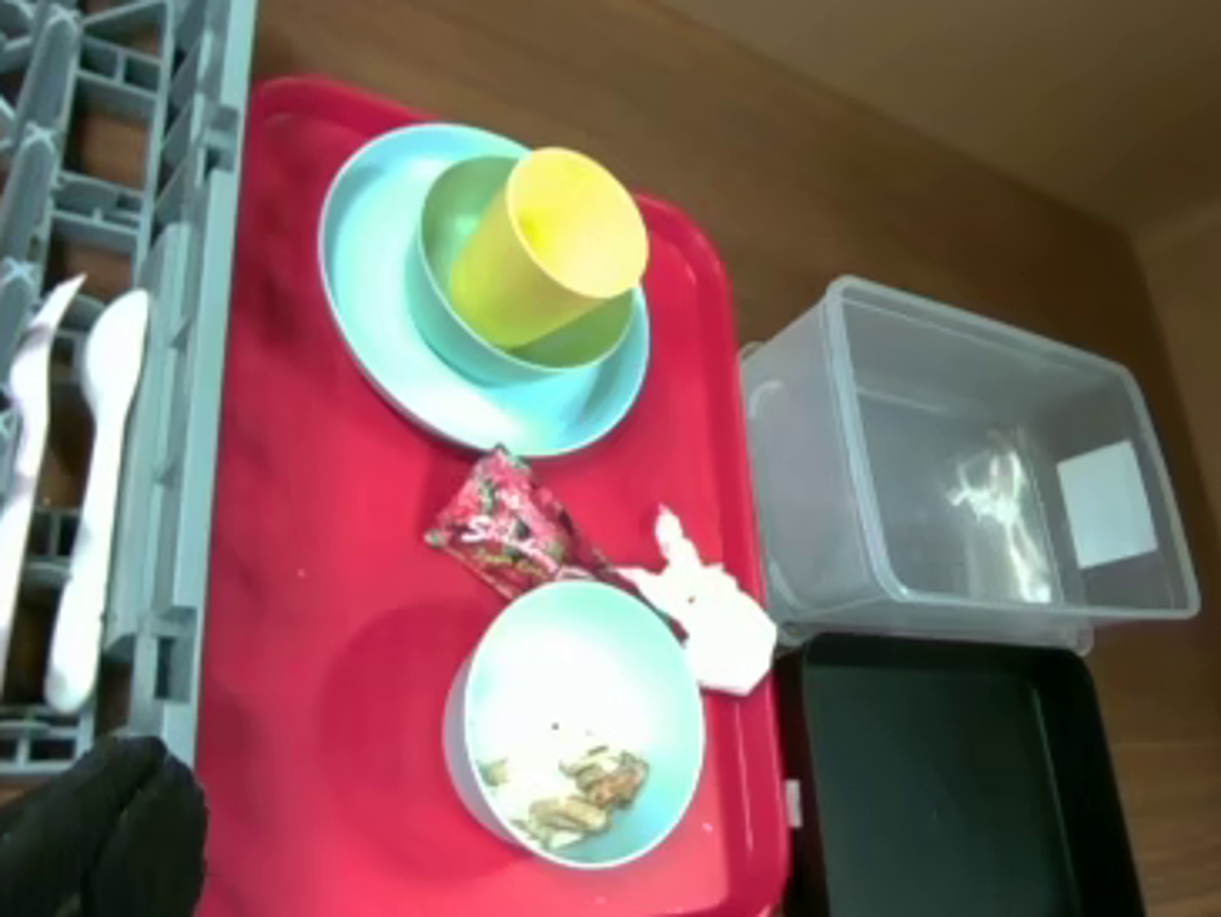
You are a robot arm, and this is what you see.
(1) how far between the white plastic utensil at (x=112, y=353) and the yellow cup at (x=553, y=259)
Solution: 0.177 m.
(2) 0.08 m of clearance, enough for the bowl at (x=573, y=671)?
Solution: No.
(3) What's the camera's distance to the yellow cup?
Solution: 0.480 m.
